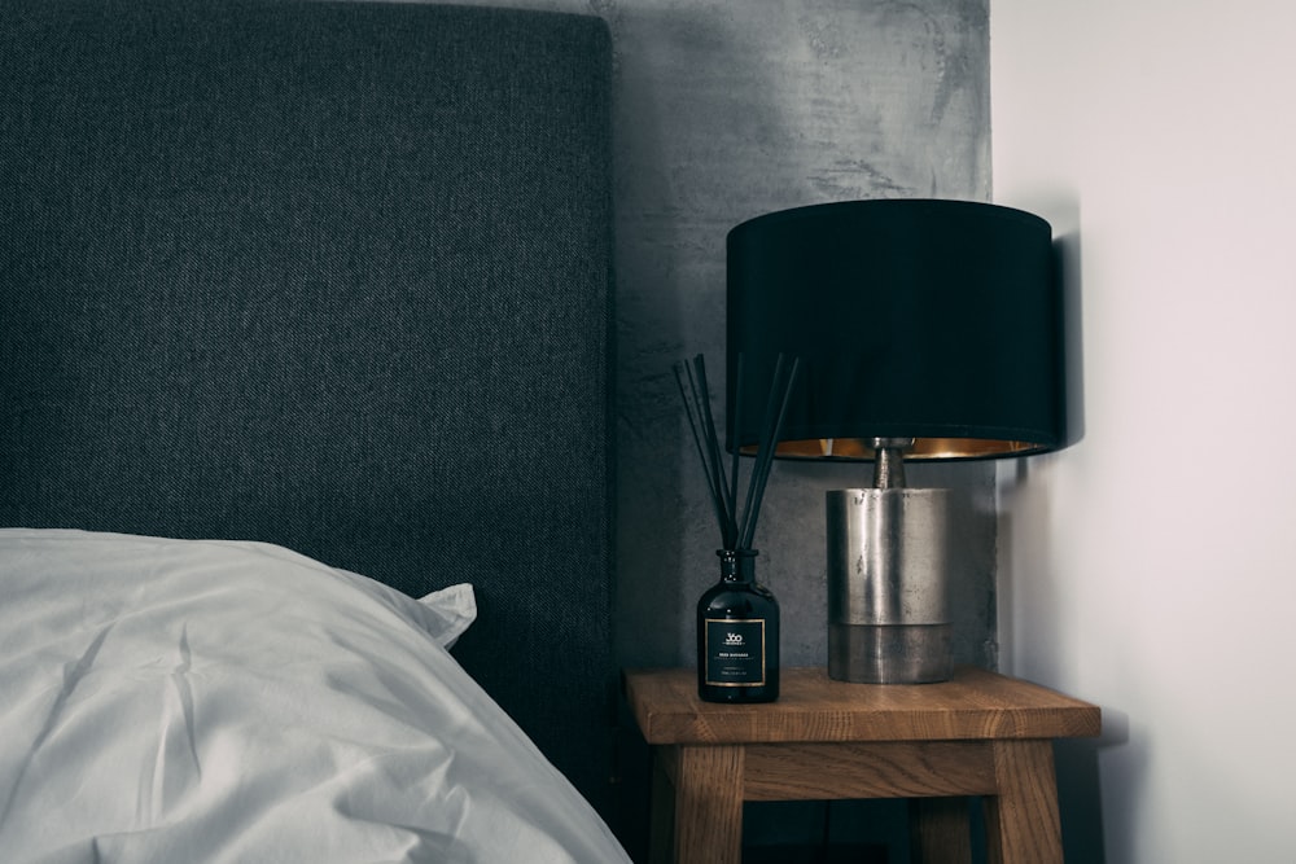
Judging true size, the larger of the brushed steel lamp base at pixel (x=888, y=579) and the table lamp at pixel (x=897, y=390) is the table lamp.
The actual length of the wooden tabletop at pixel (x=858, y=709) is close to 37 cm.
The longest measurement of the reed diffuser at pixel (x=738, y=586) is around 29 cm.
